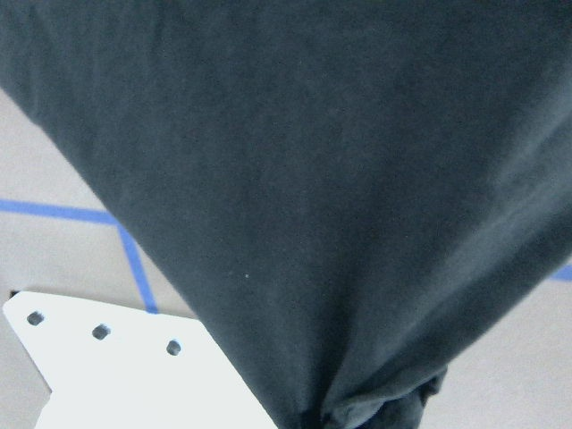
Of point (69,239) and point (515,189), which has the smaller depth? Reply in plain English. Point (515,189) is closest.
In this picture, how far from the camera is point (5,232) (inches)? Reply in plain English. Estimated at 12.8 inches.
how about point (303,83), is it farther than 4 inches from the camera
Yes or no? Yes.
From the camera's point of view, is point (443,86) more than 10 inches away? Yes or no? No.
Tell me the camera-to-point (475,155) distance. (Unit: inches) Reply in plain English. 7.1 inches from the camera.
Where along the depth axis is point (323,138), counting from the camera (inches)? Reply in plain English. Point (323,138) sits about 7.6 inches away.
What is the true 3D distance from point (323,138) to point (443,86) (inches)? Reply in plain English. That's roughly 2.2 inches.
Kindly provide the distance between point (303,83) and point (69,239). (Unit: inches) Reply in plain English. About 8.8 inches, straight-line.
